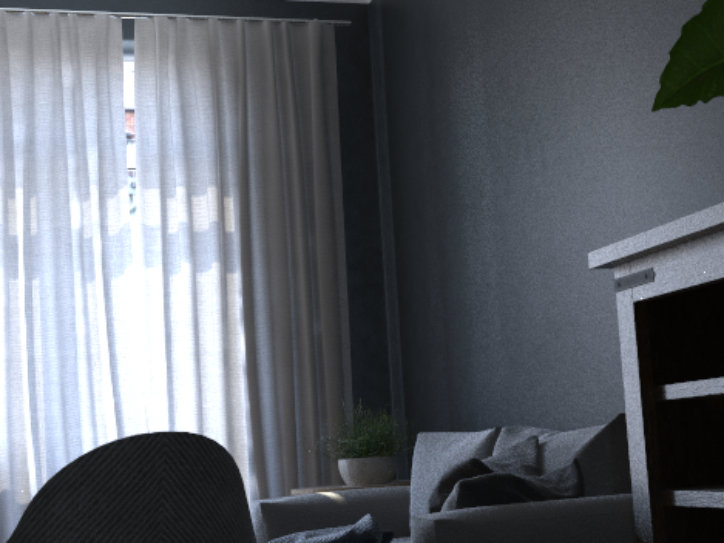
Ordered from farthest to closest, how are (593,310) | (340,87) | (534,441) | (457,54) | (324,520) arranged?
1. (340,87)
2. (457,54)
3. (324,520)
4. (593,310)
5. (534,441)

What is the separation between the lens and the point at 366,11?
6.82 m

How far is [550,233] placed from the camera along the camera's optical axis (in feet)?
15.1

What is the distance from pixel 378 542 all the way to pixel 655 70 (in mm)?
1734

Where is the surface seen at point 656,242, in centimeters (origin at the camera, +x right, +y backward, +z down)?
(62, -283, -6)

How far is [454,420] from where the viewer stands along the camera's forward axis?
566 centimetres

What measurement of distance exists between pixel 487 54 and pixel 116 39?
195 cm

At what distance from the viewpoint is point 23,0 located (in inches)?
253

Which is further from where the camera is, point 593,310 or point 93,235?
point 93,235

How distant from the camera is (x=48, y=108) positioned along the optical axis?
244 inches

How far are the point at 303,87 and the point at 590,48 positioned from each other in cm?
248

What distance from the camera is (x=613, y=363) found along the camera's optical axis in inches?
163

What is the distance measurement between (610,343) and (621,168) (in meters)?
0.54

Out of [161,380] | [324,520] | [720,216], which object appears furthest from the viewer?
[161,380]

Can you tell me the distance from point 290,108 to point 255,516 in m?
2.14

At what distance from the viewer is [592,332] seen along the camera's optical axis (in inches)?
169

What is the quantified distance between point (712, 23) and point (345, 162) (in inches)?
221

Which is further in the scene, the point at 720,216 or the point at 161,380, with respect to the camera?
the point at 161,380

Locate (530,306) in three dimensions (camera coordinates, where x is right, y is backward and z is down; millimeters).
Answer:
(595, -4810, 123)

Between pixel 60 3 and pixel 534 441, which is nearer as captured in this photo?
pixel 534 441

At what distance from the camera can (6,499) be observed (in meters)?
5.93

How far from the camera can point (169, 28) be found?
638cm

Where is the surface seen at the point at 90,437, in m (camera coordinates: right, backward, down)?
(-1.16, -6.01, 0.71)
